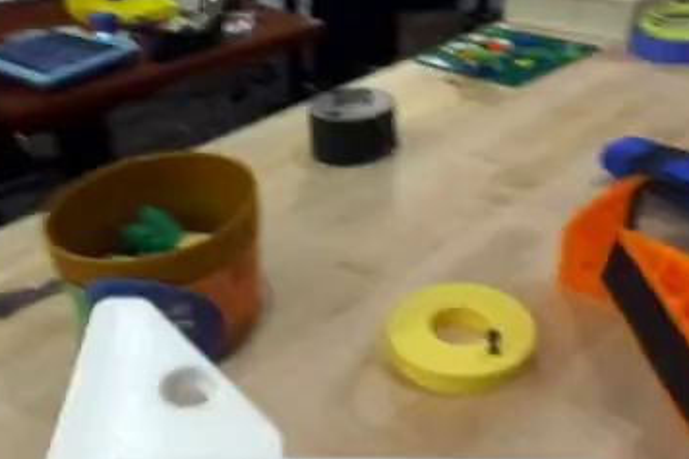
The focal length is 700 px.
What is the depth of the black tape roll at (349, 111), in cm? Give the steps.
Actual span: about 8.0 cm
Opposite edges: (310, 130), (393, 123)
Apparent span = sqrt((393 - 310)^2 + (130 - 123)^2) = 83 px
Depth = focal length * actual span / apparent span = 700 * 8.0 / 83 = 67.5 cm
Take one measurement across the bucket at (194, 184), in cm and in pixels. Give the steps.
Actual span: about 12.5 cm
Opposite edges: (51, 256), (258, 256)
Apparent span = 258 - 51 = 207 px
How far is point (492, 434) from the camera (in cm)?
38.3
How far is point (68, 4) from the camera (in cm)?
178.9
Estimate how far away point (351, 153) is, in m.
0.674
